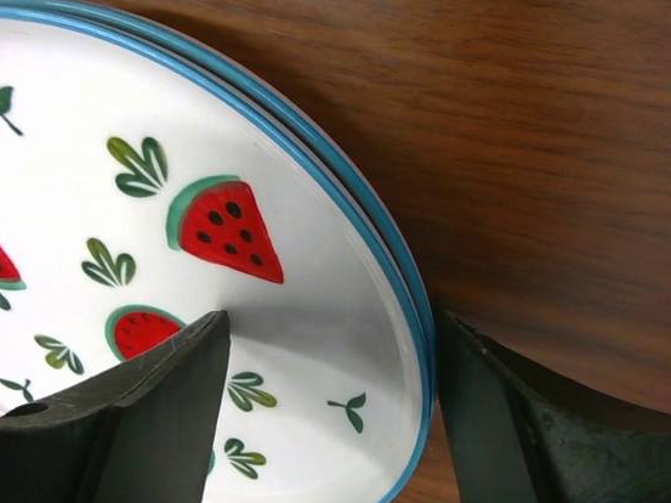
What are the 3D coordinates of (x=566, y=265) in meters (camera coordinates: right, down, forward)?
(0.063, 0.004, 0.130)

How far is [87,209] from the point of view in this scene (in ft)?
0.457

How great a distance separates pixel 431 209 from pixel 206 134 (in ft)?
0.203

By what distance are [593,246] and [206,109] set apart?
0.340ft

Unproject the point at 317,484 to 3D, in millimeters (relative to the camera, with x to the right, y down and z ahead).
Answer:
(-7, 88, 179)

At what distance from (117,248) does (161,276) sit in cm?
1.6

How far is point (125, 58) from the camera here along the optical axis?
0.346ft

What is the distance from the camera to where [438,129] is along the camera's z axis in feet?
0.393

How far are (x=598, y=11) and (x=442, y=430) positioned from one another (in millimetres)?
142

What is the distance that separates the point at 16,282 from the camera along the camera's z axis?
0.165 meters

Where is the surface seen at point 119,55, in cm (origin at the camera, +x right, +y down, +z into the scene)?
(-4.8, -4.3, 10.5)

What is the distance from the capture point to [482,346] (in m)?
0.106

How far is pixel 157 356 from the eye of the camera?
3.97 inches

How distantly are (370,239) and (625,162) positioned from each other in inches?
2.49

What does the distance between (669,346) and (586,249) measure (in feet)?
0.136

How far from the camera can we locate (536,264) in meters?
0.132

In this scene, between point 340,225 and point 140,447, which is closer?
point 140,447

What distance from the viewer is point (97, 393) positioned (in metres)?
0.080

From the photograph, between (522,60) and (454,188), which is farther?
(454,188)

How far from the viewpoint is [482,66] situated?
10.9cm

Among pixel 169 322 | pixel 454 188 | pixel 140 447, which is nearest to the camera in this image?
pixel 140 447

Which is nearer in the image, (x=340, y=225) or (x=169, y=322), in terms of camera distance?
(x=340, y=225)

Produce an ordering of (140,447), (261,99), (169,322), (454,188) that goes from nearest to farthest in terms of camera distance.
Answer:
1. (140,447)
2. (261,99)
3. (454,188)
4. (169,322)
